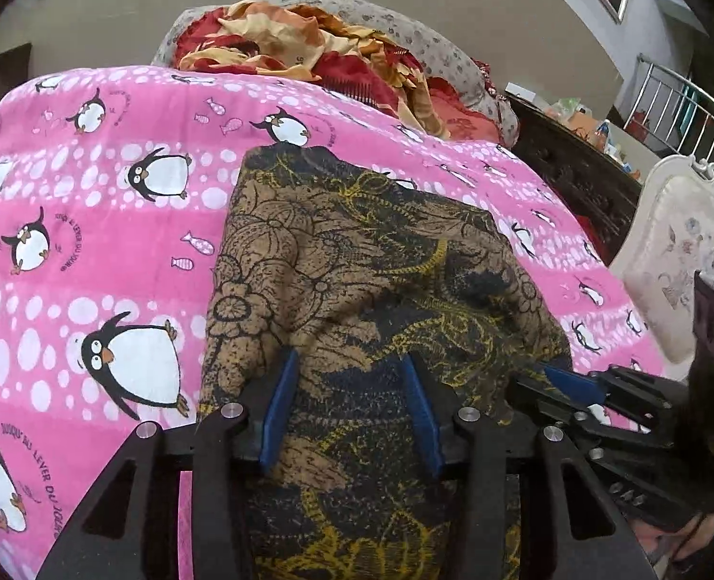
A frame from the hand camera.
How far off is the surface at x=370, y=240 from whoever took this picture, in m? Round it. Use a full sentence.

In this image, the depth of the surface at x=370, y=240 is roughly 0.16 meters.

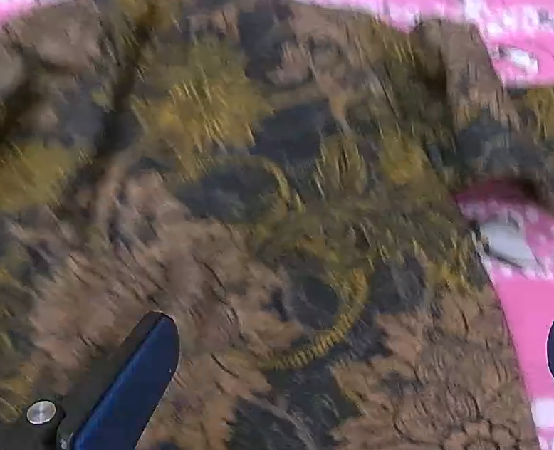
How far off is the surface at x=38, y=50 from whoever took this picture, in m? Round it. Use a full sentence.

In this image, the depth of the surface at x=38, y=50 is roughly 0.34 meters.

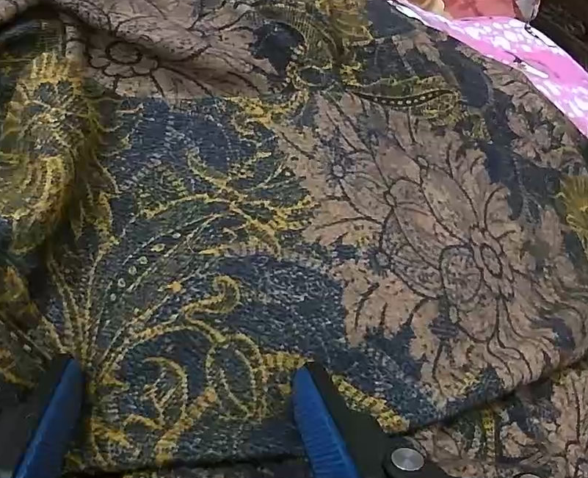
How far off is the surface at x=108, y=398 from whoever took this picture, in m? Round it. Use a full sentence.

In this image, the depth of the surface at x=108, y=398 is roughly 0.10 meters.

